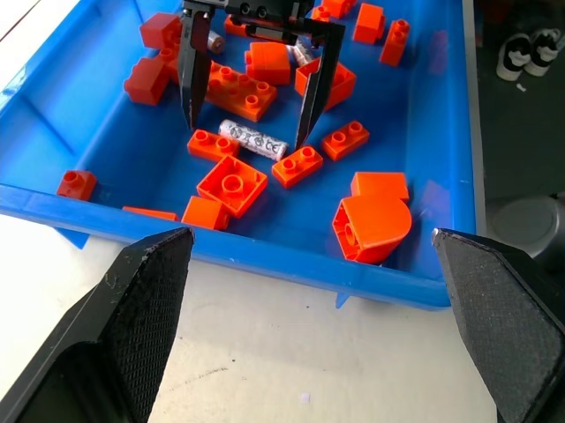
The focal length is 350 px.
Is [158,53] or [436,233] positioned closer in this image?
[436,233]

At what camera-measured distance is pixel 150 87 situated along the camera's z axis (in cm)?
22.3

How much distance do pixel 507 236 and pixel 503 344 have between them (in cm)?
32.4

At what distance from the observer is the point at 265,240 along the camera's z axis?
0.643ft

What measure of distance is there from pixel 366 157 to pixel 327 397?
0.14 m

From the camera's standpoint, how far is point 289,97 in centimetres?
24.5

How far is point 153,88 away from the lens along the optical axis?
0.23 metres

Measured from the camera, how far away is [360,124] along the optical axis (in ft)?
0.73

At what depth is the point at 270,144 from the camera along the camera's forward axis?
21.2cm

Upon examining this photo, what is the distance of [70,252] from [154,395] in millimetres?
146

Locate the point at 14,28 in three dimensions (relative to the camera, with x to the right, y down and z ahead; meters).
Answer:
(-0.203, -0.143, 0.260)

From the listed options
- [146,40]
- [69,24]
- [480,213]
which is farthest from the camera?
[146,40]

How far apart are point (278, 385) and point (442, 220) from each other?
0.11 m

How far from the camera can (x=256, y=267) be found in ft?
0.45

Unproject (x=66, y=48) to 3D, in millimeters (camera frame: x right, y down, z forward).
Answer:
(-116, -91, 184)

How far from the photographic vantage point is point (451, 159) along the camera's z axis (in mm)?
163

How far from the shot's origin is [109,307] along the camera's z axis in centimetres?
6.0

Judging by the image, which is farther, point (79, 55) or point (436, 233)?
point (79, 55)

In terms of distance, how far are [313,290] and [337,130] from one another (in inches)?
4.07

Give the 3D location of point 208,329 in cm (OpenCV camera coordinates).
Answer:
(-3.7, 5.8, 17.5)

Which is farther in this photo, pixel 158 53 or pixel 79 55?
pixel 158 53

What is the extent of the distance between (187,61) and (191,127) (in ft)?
0.13

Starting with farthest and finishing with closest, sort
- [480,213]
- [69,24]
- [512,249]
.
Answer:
[480,213] → [69,24] → [512,249]
